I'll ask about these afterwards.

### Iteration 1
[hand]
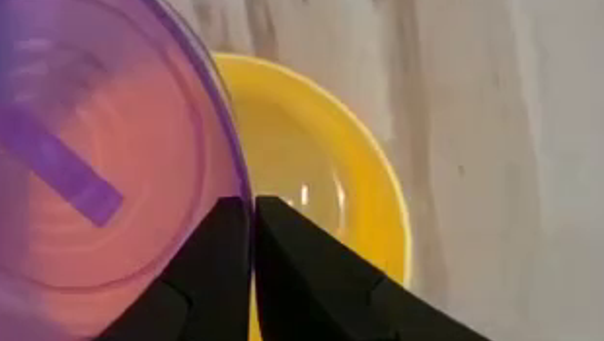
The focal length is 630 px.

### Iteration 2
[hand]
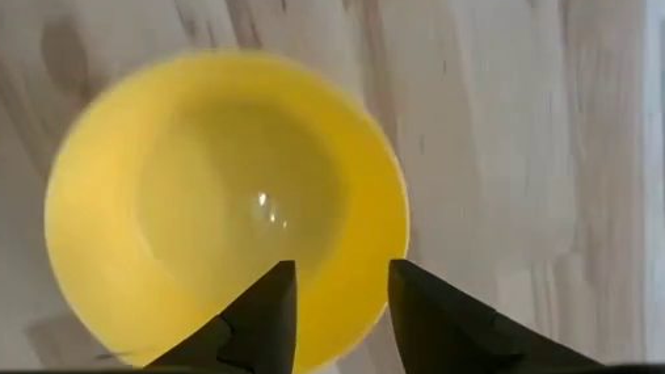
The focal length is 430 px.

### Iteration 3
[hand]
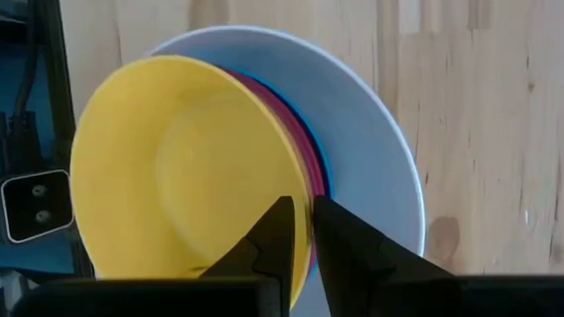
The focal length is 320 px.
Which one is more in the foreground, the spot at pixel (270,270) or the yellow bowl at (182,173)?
the spot at pixel (270,270)
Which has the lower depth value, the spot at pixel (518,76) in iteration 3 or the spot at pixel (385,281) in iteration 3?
the spot at pixel (385,281) in iteration 3
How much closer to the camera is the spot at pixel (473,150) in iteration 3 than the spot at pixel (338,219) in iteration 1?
7 cm
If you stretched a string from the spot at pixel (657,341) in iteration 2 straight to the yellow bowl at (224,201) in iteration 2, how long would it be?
25 cm
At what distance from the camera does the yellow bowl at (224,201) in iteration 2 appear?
18 cm
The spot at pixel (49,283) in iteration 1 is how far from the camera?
12 cm
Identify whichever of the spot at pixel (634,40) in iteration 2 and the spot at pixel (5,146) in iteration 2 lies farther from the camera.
the spot at pixel (634,40) in iteration 2
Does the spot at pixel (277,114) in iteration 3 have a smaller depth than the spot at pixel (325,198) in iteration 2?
yes
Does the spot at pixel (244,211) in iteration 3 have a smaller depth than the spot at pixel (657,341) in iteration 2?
yes
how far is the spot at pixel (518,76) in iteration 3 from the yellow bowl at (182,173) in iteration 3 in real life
17 cm
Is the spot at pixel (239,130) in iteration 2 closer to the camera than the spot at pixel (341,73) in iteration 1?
yes
